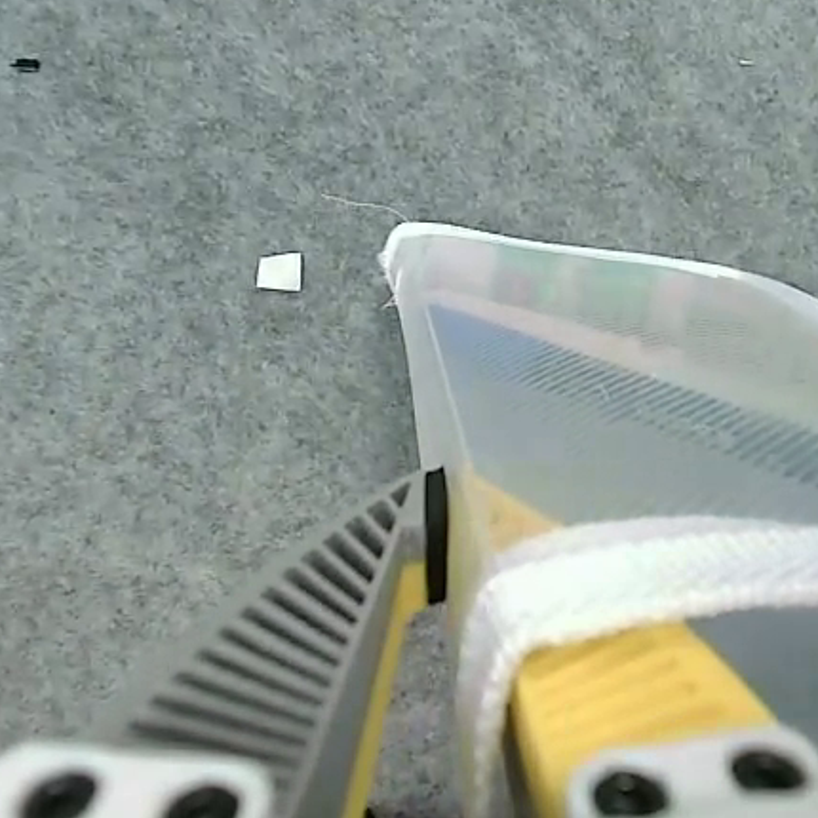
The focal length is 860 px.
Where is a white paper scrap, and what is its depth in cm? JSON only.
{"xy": [278, 269], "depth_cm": 28.7}
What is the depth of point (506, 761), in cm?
9.2
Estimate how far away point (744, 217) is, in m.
0.307
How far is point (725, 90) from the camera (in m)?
0.310
